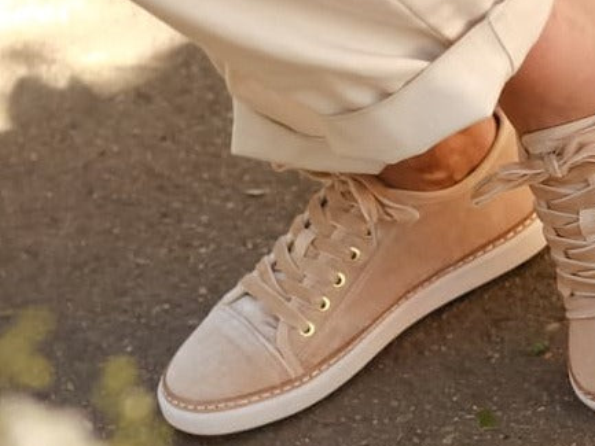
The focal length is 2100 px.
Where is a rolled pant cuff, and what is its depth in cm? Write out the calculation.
Position in the image: (425, 94)
Edges: (249, 157), (551, 6)
Span in the image = √((551 - 249)² + (157 - 6)²) = 338 px
True span ≈ 16.1 cm
Distance from the camera = focal length · true span / span in the image = 2100 · 16.1 / 338 = 100.0 cm
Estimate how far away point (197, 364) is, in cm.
117.3
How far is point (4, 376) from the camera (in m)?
1.24
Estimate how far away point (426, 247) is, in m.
1.19
